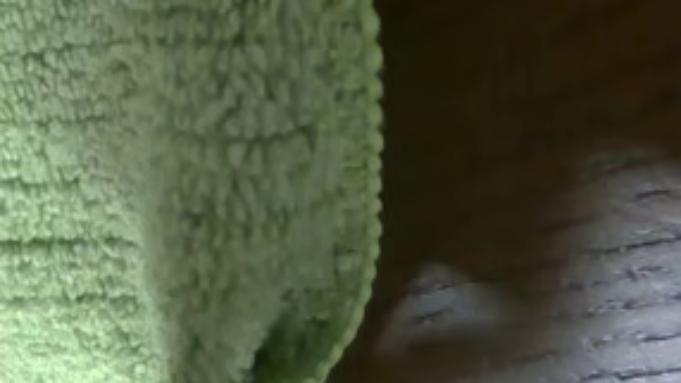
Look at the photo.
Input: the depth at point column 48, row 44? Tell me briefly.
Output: It's about 0.073 meters away.
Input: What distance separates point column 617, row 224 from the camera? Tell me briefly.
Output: I'd estimate 0.071 meters.
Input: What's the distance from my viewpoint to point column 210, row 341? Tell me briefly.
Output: About 0.081 meters from the camera.
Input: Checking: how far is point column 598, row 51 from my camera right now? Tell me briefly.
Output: 0.064 meters from the camera.
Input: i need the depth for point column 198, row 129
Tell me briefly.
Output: The depth is 0.072 meters.
